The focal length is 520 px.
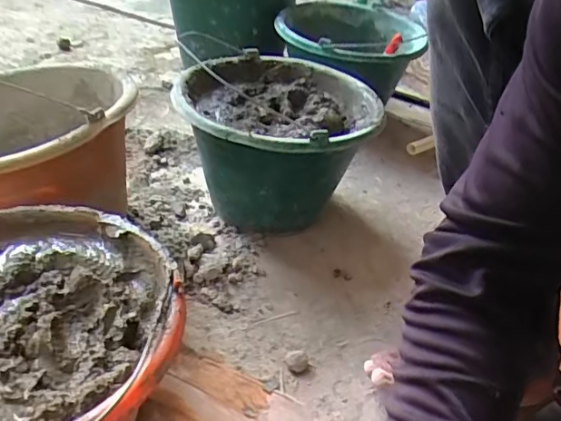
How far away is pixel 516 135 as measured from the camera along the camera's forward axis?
0.991 feet

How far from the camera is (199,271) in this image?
628 mm

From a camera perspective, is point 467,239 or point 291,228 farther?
point 291,228

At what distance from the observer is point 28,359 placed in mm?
385

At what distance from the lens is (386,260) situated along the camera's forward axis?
0.700 m

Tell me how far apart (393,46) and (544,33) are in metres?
0.630

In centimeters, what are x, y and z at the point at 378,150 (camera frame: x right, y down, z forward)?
(18.5, -11.4, 97.6)

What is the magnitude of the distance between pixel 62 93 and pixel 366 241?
45.2cm

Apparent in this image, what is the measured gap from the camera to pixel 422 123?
1079 mm

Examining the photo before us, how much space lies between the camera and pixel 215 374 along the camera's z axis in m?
0.532

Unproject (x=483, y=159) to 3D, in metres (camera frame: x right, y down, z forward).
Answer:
(0.131, -0.033, 0.334)

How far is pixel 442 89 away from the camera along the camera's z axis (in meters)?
0.426

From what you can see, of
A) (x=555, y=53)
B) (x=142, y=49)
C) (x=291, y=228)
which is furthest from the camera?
(x=142, y=49)

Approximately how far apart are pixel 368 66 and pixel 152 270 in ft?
1.768

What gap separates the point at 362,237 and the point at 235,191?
0.659ft

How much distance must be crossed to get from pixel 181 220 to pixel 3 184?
26.1 centimetres

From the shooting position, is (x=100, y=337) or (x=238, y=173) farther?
(x=238, y=173)

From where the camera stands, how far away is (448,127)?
43.7 centimetres

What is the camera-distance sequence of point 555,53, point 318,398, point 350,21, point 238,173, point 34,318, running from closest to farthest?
point 555,53 → point 34,318 → point 318,398 → point 238,173 → point 350,21

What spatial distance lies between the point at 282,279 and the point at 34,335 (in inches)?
12.73

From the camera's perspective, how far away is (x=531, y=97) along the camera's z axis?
288mm

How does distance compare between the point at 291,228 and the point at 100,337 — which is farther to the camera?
the point at 291,228

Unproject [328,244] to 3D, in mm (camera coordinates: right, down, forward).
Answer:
(66, 47, 719)
